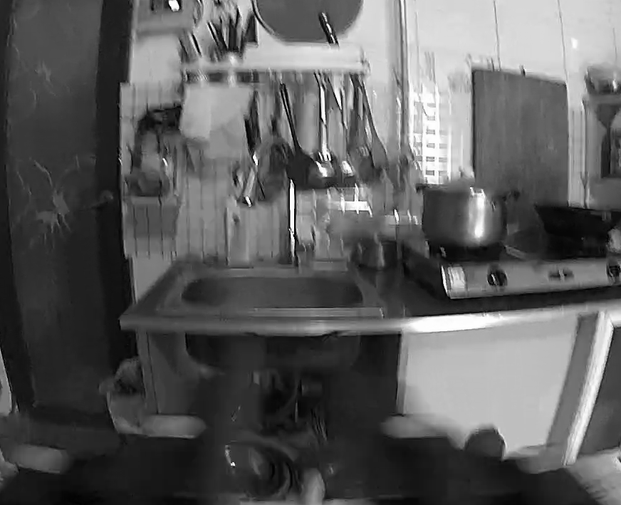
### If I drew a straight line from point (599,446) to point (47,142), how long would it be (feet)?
7.3 ft

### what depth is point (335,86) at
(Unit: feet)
4.4 ft

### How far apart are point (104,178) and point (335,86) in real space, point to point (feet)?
2.8 ft

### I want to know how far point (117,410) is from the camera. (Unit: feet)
3.8 ft

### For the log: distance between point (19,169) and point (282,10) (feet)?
3.7 ft

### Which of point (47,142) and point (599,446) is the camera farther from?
point (47,142)

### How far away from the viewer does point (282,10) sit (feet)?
4.3 ft

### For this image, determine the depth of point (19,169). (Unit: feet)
4.5 ft

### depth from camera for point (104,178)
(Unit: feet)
4.6 ft

